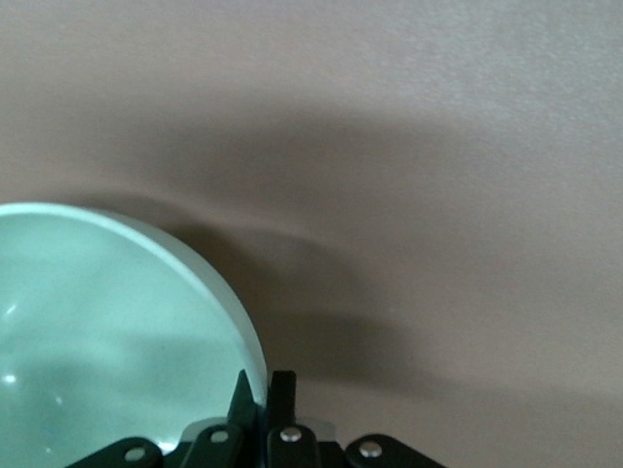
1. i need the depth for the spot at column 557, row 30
5.9 inches
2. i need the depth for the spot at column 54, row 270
6.8 inches
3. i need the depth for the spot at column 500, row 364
7.1 inches
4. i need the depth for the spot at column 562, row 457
7.3 inches
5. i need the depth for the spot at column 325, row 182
6.9 inches
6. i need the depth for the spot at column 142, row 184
7.3 inches
